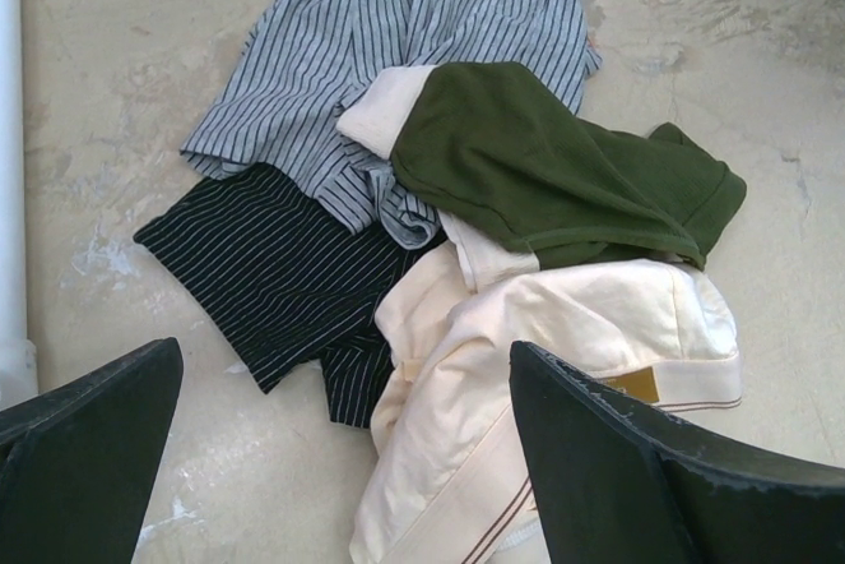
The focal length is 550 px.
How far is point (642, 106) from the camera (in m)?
0.390
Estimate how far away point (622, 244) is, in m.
0.301
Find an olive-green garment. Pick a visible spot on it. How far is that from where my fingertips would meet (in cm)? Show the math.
Where the fingertips would meet: at (343, 351), depth ≈ 14.8 cm
Olive-green garment: at (583, 193), depth ≈ 28.9 cm
Ahead = object depth - fingertip depth = 28.9 - 14.8 = 14.1 cm
Right of the fingertips ≈ 11.9 cm
Down from the fingertips ≈ -6.0 cm
Distance = sqrt(ahead^2 + right^2 + down^2) = sqrt(14.1^2 + 11.9^2 + (-6.0)^2) = 19.4 cm
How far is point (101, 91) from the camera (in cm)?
37.5
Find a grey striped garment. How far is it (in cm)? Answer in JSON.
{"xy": [405, 8], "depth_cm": 37.8}
